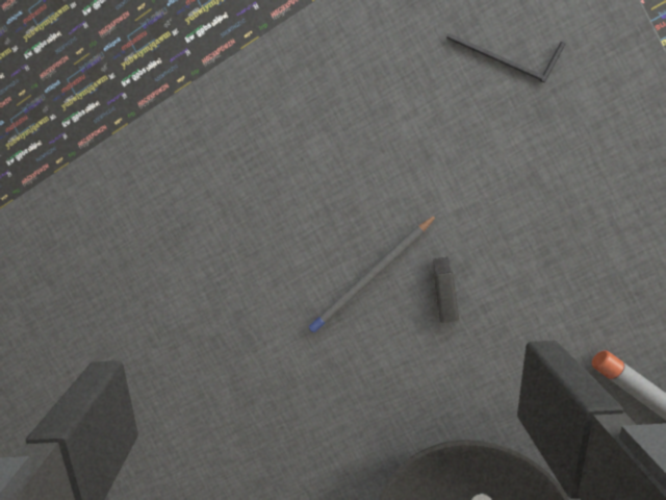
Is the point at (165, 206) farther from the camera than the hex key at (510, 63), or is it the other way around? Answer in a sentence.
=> Comparing how far the point at (165, 206) and the hex key at (510, 63) are from the camera, the farther is the point at (165, 206).
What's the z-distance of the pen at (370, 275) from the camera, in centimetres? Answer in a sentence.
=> From the viewpoint of this photo, the pen at (370, 275) is 35.4 cm away.
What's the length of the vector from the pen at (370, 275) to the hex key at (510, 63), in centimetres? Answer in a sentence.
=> The Euclidean distance from the pen at (370, 275) to the hex key at (510, 63) measures 19.0 cm.
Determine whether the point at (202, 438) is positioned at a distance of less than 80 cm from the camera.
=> yes
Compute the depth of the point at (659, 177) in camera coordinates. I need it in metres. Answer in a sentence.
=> The range from the camera to the point at (659, 177) is 0.321 m.
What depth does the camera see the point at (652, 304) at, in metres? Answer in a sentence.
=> The z-distance from the camera to the point at (652, 304) is 0.332 m.
